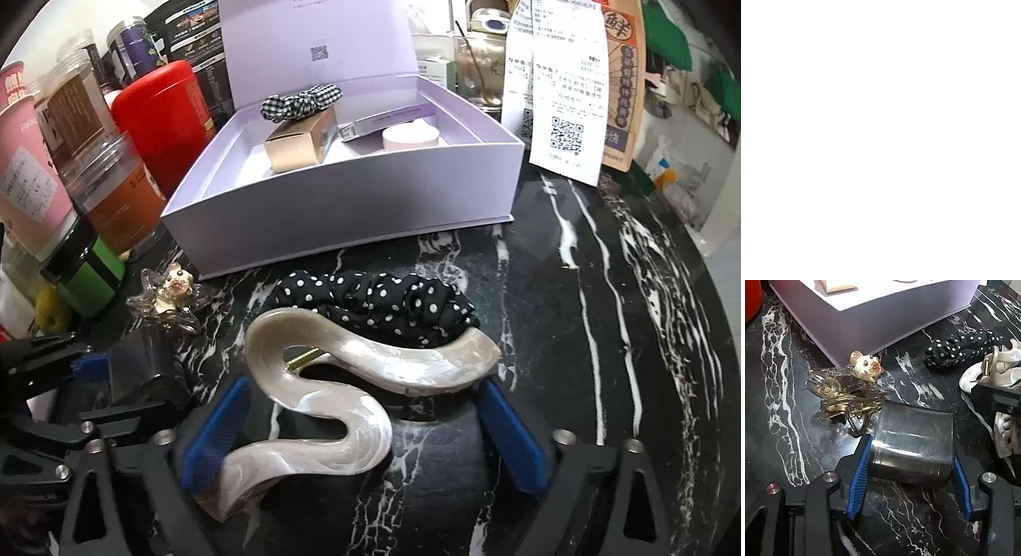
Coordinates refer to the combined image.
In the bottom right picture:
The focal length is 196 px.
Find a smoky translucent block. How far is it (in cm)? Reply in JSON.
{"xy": [913, 445], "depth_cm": 9.7}
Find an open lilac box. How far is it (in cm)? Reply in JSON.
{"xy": [876, 300], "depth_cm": 12.6}
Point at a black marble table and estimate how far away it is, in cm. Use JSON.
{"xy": [780, 428], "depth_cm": 11.6}
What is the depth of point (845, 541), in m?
0.09
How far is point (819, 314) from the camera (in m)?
0.13
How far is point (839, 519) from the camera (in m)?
0.06
